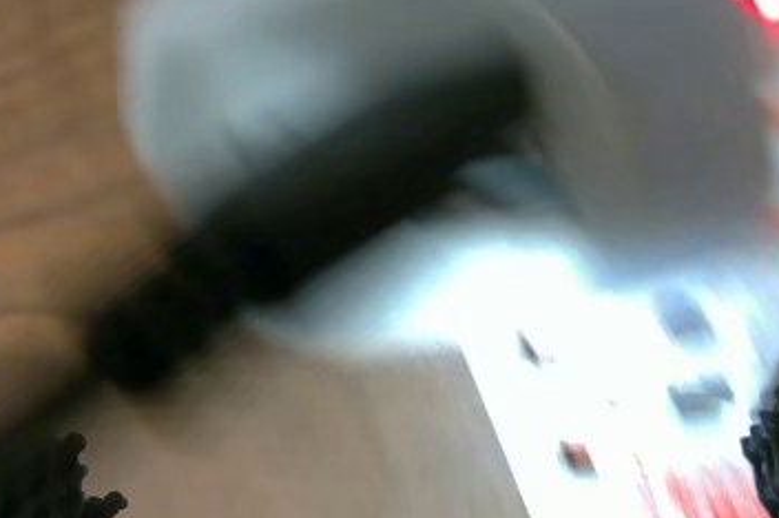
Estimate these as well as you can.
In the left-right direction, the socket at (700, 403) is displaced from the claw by five centimetres to the right.
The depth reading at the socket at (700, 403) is eleven centimetres.
